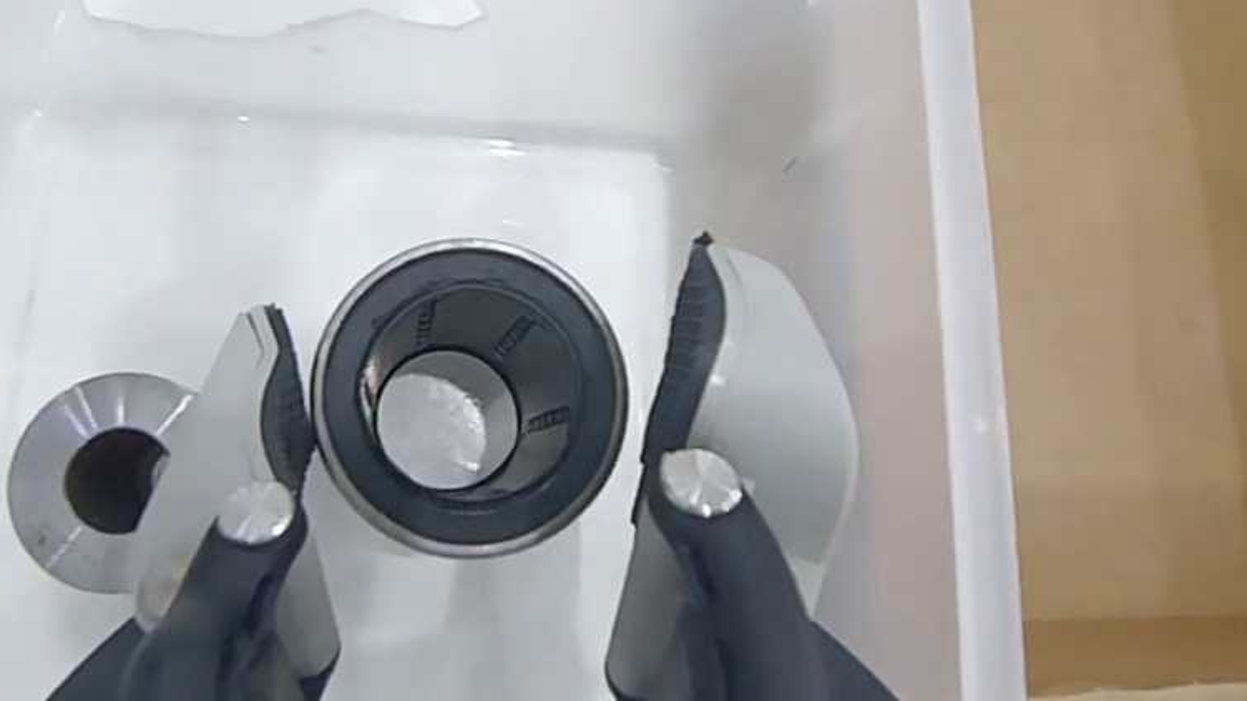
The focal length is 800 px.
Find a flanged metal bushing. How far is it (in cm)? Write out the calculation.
Pixel: (93, 480)
Edge pixels: (56, 577), (119, 372)
Size in pixels = √((119 − 56)² + (577 − 372)²) = 214 px
Real size ≈ 3.6 cm
Depth = focal length × real size ÷ size in pixels = 800 × 3.6 ÷ 214 = 13.5 cm
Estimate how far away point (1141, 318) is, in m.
0.225
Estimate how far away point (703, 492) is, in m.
0.087
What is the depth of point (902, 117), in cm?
12.5
